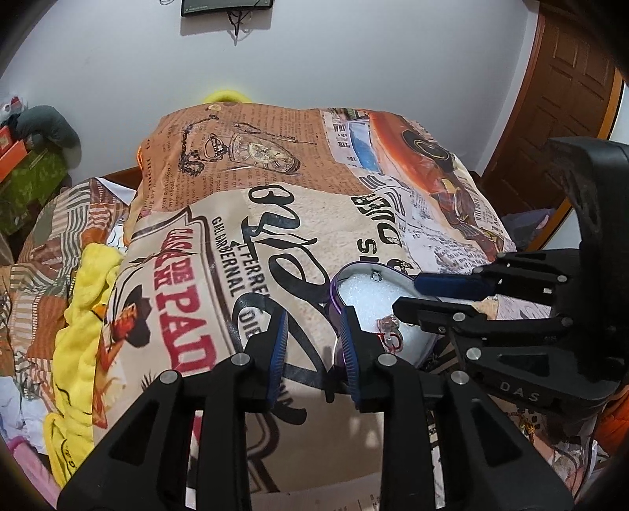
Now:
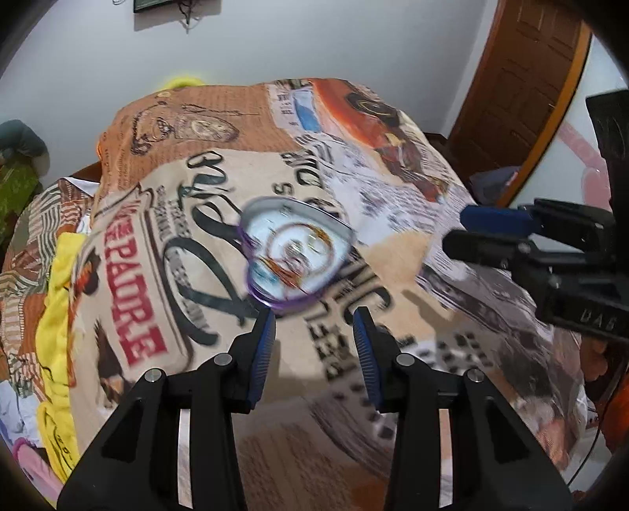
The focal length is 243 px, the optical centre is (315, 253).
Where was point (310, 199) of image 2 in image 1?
[394, 261]
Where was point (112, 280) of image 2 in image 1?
[169, 338]
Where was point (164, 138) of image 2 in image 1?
[217, 158]
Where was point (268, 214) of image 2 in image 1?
[359, 278]
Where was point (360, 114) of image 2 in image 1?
[416, 155]
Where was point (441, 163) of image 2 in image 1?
[491, 214]
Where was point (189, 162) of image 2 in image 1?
[251, 194]
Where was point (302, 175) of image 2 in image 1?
[383, 231]
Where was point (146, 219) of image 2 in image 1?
[210, 264]
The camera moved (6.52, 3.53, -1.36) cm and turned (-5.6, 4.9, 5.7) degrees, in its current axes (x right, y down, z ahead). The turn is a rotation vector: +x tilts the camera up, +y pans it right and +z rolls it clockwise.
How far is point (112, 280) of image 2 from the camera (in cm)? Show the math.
In image 1: (169, 338)
Lens distortion: too large to triangulate
Depth ≈ 15.6 cm
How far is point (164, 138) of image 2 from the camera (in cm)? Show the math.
In image 1: (217, 158)
Lens distortion: too large to triangulate
Depth ≈ 33.7 cm
